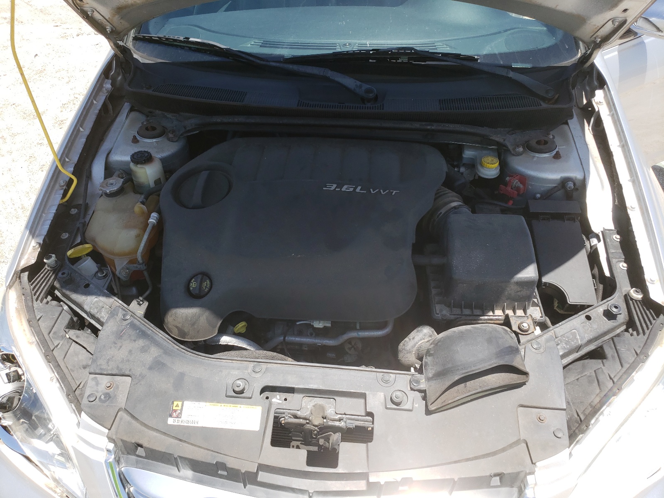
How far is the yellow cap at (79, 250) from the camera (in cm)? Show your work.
Edge pixels: (67, 256), (92, 245)
Physical size: about 6.4 cm
Size in pixels = sqrt((92 - 67)^2 + (256 - 245)^2) = 27 px
Focal length: about 500 px
Distance = focal length * physical size / size in pixels = 500 * 6.4 / 27 = 118.5 cm
